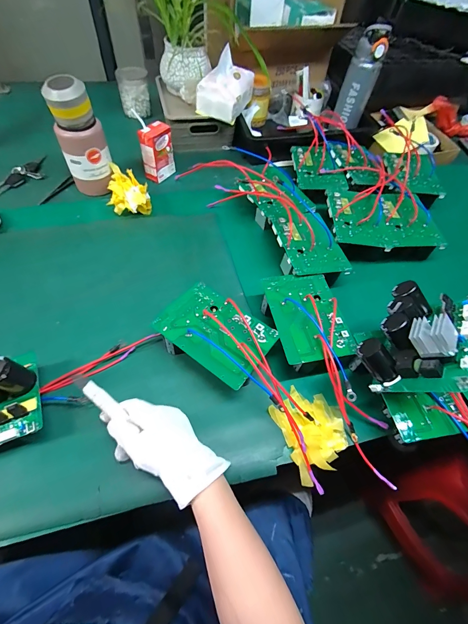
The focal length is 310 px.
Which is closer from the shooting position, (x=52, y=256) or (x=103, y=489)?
(x=103, y=489)

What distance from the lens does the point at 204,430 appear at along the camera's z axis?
41.7cm

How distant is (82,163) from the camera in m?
0.613

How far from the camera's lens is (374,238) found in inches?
22.83

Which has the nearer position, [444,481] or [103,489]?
[103,489]

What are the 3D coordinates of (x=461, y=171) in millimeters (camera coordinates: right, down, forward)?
(611, -377, 821)

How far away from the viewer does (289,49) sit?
80.3 cm

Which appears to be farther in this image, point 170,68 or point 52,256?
point 170,68

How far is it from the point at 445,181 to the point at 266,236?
0.558m

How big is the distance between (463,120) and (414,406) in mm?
1087

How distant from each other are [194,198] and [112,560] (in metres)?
0.676

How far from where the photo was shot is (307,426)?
406mm

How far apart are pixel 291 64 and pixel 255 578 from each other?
1.126 metres

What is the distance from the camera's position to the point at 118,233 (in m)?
0.627

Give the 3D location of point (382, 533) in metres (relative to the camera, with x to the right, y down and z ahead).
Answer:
(0.446, 0.665, 0.916)

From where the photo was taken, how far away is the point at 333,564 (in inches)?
35.46

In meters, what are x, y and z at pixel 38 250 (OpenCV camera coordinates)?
(-0.380, -0.120, 0.593)

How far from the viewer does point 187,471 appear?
1.110 feet

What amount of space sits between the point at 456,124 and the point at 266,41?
609mm

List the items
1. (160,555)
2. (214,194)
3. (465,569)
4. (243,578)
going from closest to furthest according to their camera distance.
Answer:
(243,578) → (160,555) → (214,194) → (465,569)

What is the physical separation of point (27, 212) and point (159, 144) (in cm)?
31.3

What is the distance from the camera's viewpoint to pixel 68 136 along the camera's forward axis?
576 millimetres

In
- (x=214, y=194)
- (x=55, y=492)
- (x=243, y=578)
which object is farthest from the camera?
(x=214, y=194)
